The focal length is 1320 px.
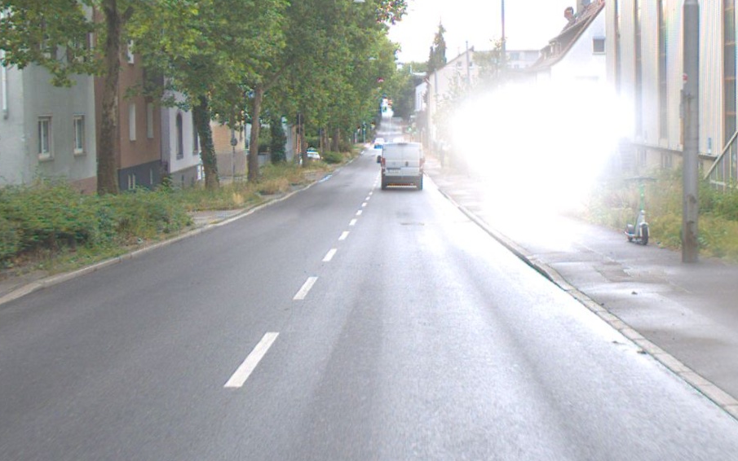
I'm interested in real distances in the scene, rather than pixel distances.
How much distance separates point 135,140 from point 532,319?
4620 cm

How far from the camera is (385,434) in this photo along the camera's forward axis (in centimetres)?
758

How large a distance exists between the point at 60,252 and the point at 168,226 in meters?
8.43

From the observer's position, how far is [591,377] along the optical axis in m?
9.66

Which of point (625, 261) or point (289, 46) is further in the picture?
point (289, 46)

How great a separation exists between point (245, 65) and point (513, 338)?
121 ft

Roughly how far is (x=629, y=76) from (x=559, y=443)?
199 feet

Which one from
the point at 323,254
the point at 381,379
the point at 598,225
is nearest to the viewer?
the point at 381,379

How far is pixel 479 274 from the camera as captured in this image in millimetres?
18521

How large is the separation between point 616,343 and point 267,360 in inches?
122

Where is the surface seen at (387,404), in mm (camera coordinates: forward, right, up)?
(8698, 126, -1088)

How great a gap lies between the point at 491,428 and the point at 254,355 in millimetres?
3443

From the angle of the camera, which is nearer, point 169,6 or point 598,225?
point 169,6

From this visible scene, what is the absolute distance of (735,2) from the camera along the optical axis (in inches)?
1743

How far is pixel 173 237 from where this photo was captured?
87.5 ft

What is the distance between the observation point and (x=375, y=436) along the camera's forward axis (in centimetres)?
763

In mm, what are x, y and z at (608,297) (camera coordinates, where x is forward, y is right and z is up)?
(14854, 2717, -726)

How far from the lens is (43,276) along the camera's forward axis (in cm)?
1744

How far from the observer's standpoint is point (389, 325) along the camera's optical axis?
12.8 m

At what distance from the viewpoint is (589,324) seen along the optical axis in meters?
13.0

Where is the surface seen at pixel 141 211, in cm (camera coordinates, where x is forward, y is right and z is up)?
(2581, -439, 37)

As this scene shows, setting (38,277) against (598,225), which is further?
(598,225)

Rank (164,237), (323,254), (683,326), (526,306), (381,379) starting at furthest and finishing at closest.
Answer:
1. (164,237)
2. (323,254)
3. (526,306)
4. (683,326)
5. (381,379)
